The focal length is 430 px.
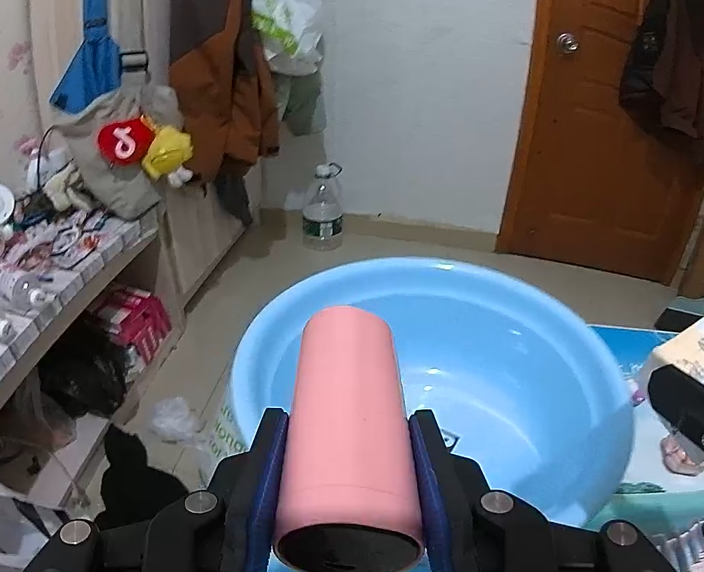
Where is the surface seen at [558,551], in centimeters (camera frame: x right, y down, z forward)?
(3.9, 4.8, 6.1)

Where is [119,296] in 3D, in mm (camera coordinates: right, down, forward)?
(-620, 21, 1019)

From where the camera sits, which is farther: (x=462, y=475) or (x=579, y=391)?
(x=579, y=391)

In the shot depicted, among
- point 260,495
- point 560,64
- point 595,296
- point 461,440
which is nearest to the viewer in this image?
point 260,495

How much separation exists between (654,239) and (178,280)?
6.255ft

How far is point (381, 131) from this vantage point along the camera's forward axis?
1.575 meters

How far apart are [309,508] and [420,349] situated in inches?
11.73

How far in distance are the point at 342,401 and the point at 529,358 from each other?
0.266 meters

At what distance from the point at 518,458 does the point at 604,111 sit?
61.11 inches

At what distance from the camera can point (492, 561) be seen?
61 mm

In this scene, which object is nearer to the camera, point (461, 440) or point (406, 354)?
point (461, 440)

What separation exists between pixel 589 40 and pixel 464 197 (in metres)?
0.831

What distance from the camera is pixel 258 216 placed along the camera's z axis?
5.989 ft

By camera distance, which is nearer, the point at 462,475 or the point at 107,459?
the point at 462,475

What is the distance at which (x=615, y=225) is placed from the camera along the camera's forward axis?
1.565m

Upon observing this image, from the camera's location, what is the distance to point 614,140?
1380 mm

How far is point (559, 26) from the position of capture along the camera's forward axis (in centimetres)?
119.8

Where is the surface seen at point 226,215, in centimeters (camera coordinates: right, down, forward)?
(-43.2, -24.6, 142.5)

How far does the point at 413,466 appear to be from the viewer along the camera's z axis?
0.320 ft

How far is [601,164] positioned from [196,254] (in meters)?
1.538

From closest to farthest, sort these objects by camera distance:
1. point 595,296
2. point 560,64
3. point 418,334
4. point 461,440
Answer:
1. point 461,440
2. point 418,334
3. point 560,64
4. point 595,296

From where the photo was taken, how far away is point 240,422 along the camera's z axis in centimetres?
21.5

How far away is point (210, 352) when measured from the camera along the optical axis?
1.192m
